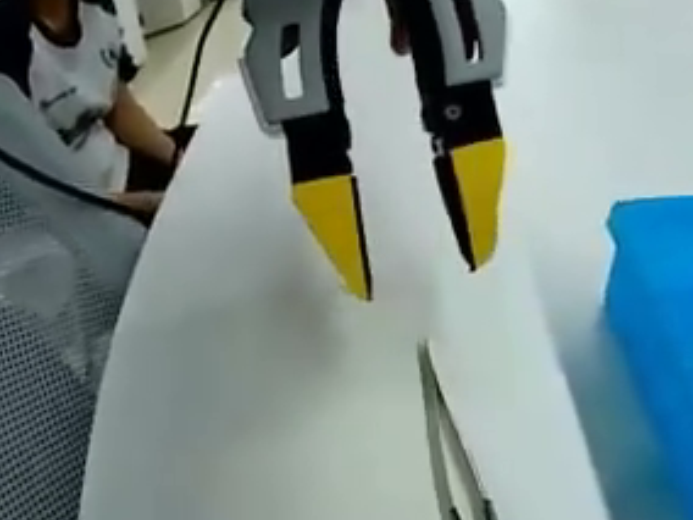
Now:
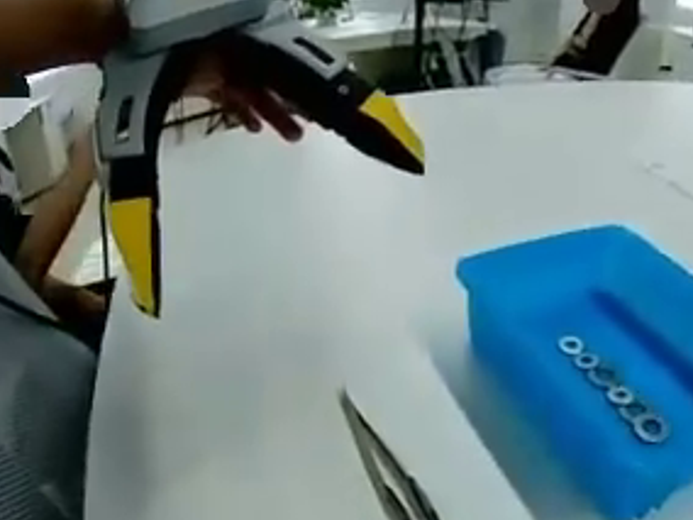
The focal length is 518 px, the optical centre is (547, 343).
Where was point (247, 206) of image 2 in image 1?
[362, 72]
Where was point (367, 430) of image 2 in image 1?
[444, 417]
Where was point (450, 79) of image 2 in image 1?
out of view
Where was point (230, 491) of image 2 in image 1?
[257, 460]
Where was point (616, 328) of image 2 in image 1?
out of view
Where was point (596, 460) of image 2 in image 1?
out of view
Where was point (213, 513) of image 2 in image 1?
[232, 485]
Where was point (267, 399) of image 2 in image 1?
[327, 337]
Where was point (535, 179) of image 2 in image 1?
out of view
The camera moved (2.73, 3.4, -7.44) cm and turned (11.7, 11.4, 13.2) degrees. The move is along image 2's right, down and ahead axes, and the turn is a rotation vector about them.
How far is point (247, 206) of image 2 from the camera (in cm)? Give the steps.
Match in image 1: (362, 72)
Lens distortion: too large to triangulate
Depth by eye ≈ 45.5 cm
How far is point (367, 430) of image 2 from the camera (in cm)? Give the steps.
Match in image 1: (444, 417)
Lens distortion: too large to triangulate
Depth by eye ≈ 25.3 cm
